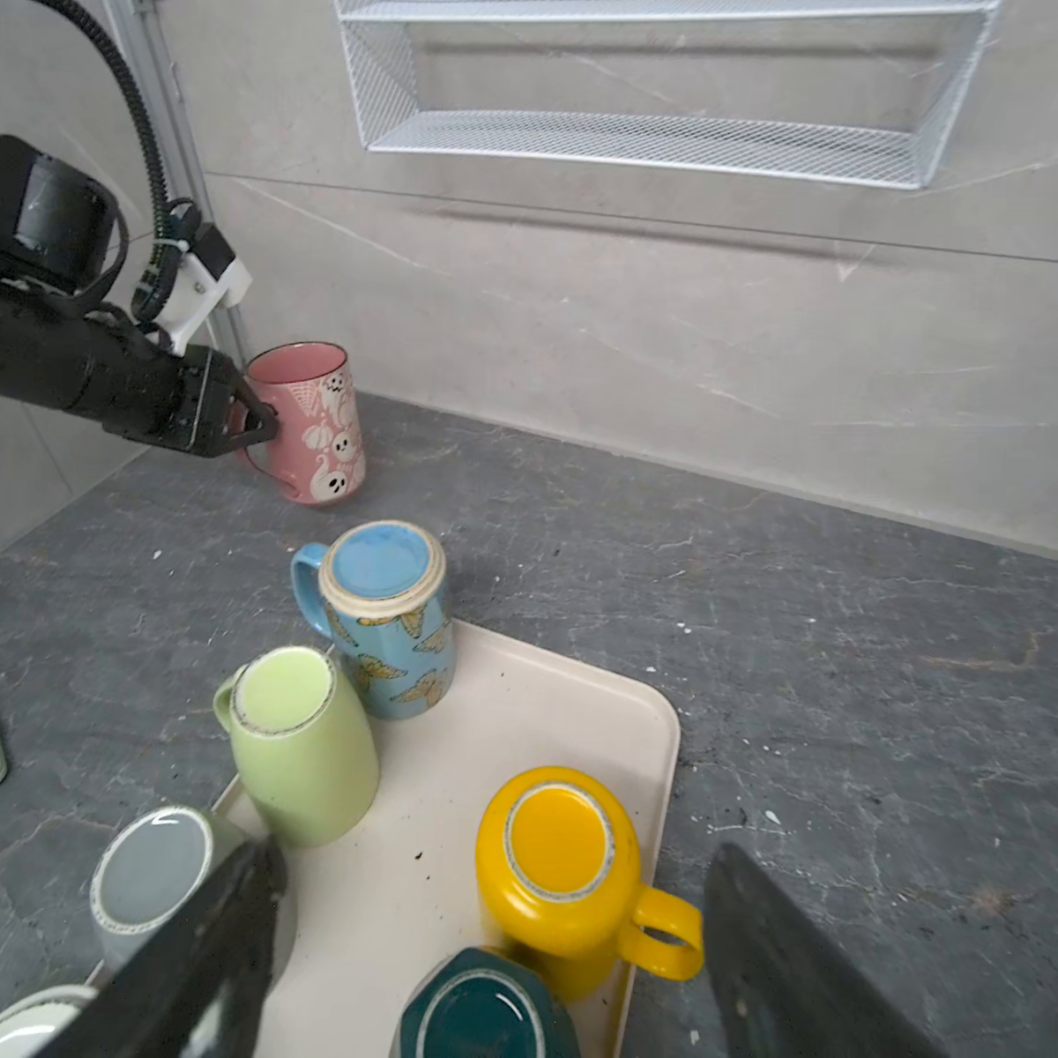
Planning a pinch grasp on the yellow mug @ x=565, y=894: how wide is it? Somewhere near 0.067 m.
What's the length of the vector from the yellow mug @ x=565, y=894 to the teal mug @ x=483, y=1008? I get 0.056 m.
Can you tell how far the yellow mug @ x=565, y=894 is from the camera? That's 0.264 m.
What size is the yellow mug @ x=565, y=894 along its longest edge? Around 0.114 m, longest side.
